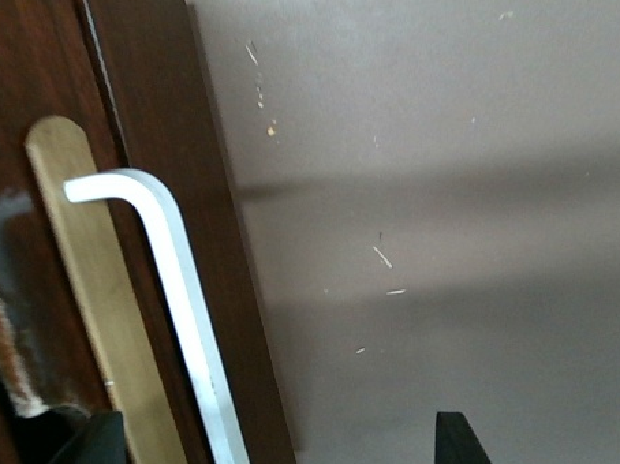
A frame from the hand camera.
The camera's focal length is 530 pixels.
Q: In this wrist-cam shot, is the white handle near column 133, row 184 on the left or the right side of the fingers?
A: Left.
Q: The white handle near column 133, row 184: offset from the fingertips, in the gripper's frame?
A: Left 1.9in, up 2.9in, forward 0.6in.
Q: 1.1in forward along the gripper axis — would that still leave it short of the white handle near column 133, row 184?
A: No.
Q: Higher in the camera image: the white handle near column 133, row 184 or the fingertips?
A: The white handle near column 133, row 184.
